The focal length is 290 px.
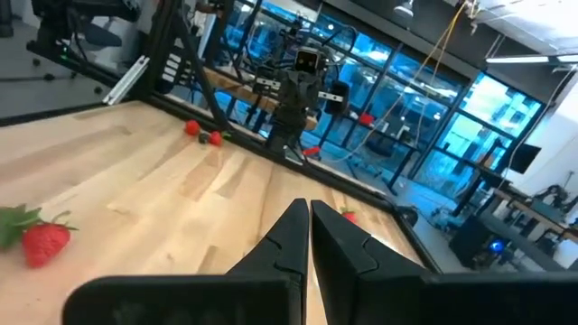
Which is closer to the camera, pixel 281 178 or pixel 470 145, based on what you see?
pixel 281 178

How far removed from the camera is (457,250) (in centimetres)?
332.7

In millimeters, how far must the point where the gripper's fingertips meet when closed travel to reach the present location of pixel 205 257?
274

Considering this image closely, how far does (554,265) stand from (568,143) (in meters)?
1.84

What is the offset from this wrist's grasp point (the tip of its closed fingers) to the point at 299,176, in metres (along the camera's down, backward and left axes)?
(0.023, -0.644, -0.020)

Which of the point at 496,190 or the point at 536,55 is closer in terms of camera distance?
the point at 496,190

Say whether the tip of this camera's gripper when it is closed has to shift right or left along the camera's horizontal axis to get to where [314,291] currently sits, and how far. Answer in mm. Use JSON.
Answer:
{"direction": "right", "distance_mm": 24}

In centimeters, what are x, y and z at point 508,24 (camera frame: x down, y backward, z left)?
(-176.3, -378.7, -289.0)

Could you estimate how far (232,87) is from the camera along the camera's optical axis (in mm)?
1744

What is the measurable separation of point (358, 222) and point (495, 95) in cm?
474.3

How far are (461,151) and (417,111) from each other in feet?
3.06

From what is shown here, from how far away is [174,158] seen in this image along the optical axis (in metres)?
0.53

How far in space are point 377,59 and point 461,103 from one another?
4.651 feet

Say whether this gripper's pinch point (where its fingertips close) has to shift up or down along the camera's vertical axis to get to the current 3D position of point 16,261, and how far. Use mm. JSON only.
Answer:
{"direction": "down", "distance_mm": 65}

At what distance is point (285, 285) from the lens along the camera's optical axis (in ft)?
0.11

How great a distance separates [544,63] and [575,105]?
26.72 inches

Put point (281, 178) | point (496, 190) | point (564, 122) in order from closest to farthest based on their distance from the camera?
point (281, 178) < point (496, 190) < point (564, 122)

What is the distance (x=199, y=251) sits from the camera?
0.35 m

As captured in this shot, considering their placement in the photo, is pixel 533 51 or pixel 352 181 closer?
pixel 352 181

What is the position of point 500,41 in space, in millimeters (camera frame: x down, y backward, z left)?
(-1644, -4046, -2974)

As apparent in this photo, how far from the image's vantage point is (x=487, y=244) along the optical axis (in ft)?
10.11

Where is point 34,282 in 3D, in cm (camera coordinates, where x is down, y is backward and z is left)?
(9.8, -23.2, 20.1)

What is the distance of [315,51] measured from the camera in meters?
0.57

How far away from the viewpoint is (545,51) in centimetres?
377.3

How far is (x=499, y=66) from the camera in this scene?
4129 millimetres

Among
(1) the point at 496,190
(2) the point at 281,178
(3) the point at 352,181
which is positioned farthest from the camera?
(1) the point at 496,190

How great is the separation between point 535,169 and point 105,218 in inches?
191.68
